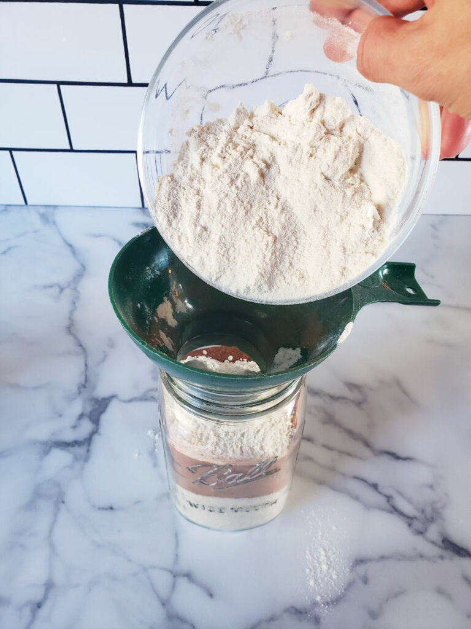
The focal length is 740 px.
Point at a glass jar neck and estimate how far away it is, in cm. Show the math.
Position in the image: (230, 397)
Edge pixels: (166, 390), (294, 395)
Size in pixels = √((294 − 166)² + (395 − 390)²) = 128 px
Real size ≈ 8.1 cm
Distance = focal length × real size ÷ size in pixels = 740 × 8.1 ÷ 128 = 46.8 cm
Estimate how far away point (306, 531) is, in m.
0.537
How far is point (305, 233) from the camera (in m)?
0.445
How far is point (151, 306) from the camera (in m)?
0.491
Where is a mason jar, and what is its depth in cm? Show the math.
Position in the image: (230, 449)
Edge pixels: (221, 529), (237, 392)
Size in pixels = √((237 − 221)² + (529 − 392)²) = 138 px
Real size ≈ 9.3 cm
Distance = focal length × real size ÷ size in pixels = 740 × 9.3 ÷ 138 = 49.9 cm
